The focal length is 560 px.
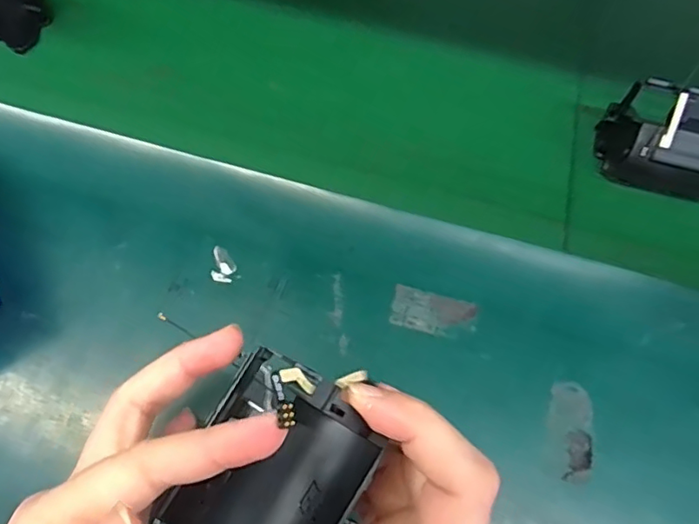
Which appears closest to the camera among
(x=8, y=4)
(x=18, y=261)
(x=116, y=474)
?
(x=116, y=474)

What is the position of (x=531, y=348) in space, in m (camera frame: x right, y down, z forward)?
(0.091, 0.046, 0.309)

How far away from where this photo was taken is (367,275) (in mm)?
310

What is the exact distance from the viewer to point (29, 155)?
0.301 metres

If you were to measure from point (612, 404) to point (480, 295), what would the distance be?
83mm

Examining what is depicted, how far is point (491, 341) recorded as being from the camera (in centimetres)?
30.8

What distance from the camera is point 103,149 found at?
30.6 centimetres

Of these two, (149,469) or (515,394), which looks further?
(515,394)

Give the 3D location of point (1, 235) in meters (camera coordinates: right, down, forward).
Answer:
(-0.192, -0.015, 0.285)

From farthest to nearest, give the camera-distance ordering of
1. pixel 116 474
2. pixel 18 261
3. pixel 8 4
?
1. pixel 8 4
2. pixel 18 261
3. pixel 116 474

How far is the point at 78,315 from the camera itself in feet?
0.909

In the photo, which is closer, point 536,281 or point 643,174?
point 536,281

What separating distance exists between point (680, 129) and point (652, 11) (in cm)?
21.0

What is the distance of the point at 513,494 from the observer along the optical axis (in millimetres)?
285

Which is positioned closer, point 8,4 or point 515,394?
point 515,394

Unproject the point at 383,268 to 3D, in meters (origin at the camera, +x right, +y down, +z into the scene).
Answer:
(0.017, 0.004, 0.313)

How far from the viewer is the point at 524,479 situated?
28.7 cm

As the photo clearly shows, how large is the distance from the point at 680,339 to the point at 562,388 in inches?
2.91

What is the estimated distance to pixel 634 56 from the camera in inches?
20.06

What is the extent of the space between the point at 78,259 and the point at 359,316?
0.155 metres

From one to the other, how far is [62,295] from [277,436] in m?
0.178

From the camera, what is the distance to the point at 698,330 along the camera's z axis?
1.096 ft

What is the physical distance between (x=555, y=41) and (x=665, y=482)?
37.5 centimetres
